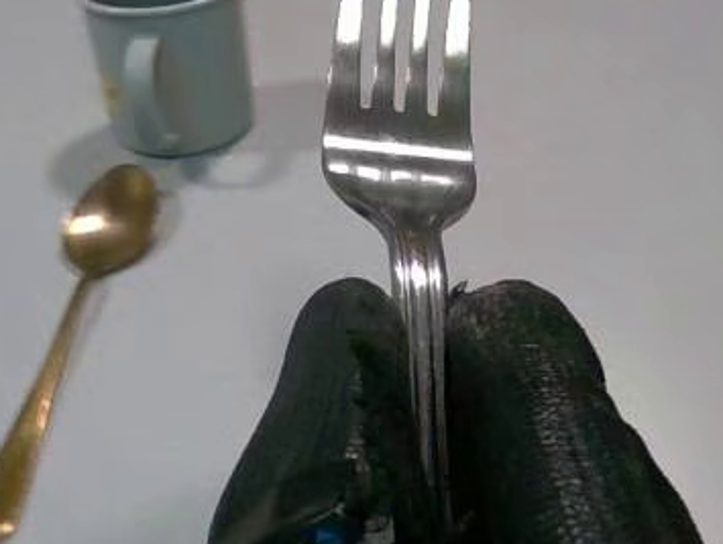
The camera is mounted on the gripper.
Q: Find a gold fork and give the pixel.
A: No gold fork in this image.
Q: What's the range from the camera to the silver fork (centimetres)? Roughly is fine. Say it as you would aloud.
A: Twelve centimetres.
